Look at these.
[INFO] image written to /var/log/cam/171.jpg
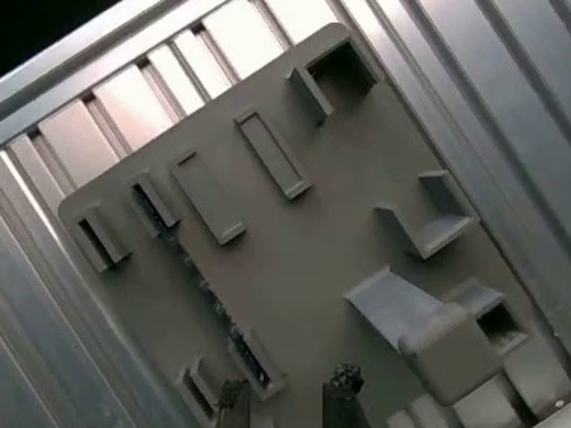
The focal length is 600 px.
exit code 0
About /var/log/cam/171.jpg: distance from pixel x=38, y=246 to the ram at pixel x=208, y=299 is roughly 10.8 cm
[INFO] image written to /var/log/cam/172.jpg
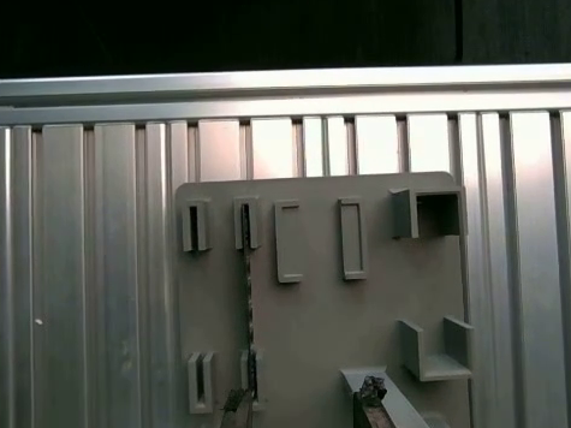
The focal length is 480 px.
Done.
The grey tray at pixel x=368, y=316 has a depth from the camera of 35.2 cm.
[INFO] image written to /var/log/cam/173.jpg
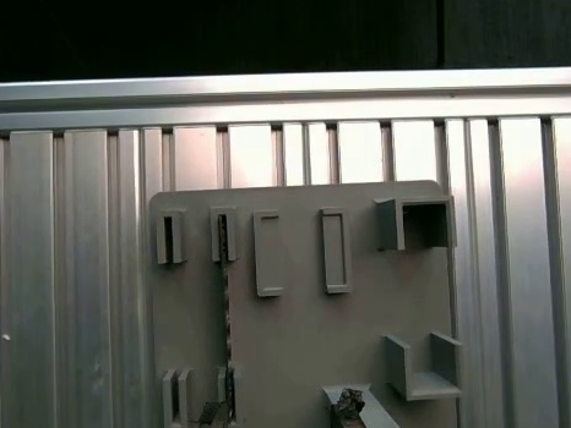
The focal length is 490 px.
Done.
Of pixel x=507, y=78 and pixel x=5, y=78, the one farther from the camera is pixel x=5, y=78.
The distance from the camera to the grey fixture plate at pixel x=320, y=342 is 34.1 cm.
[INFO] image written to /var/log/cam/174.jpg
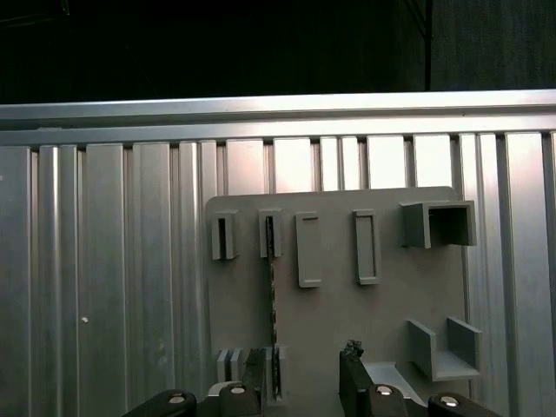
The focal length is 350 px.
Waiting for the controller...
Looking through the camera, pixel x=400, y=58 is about 108.8 cm away.
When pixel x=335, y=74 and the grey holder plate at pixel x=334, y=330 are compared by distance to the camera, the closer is the grey holder plate at pixel x=334, y=330.
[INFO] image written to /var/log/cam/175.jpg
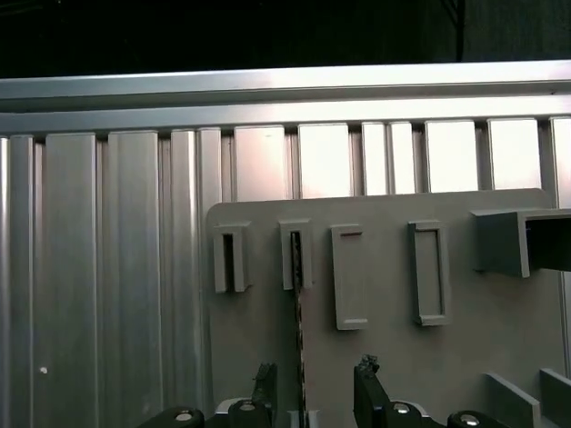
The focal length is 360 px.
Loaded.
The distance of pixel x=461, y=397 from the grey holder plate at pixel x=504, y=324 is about 5.1 cm.
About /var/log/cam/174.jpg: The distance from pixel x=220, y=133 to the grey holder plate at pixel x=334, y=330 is 18.8 cm.
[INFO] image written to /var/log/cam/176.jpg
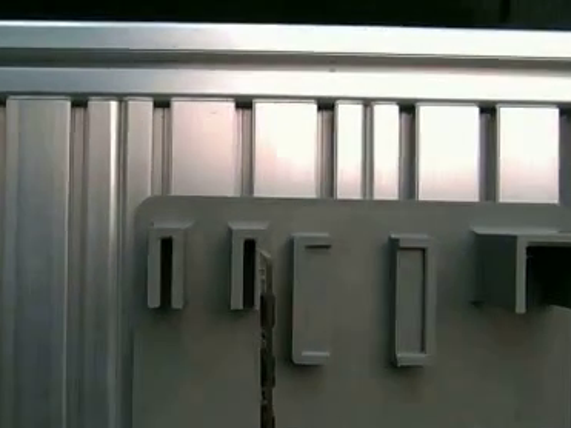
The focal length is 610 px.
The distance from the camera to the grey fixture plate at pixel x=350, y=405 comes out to 28.9 cm.
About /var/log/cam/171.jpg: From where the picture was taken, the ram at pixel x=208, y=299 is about 36.0 cm away.
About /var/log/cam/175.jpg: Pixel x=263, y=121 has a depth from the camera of 22.3 cm.
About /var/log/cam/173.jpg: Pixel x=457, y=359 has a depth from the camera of 31.3 cm.
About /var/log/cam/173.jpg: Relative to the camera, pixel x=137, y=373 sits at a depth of 33.4 cm.
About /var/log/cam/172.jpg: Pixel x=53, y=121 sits 35.3 cm from the camera.
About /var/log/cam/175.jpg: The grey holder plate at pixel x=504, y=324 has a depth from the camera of 21.2 cm.
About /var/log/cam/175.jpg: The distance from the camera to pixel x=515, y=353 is 21.1 cm.
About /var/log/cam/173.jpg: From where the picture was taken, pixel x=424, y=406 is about 34.7 cm away.
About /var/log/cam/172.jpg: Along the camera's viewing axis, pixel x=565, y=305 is 36.4 cm out.
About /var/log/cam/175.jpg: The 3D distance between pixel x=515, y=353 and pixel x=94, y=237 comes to 26.3 cm.
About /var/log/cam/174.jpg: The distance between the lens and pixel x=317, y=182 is 29.1 cm.
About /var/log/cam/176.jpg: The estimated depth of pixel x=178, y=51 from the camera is 28.8 cm.
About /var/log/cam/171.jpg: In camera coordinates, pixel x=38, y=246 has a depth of 35.9 cm.
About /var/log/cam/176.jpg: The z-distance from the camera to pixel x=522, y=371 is 29.9 cm.
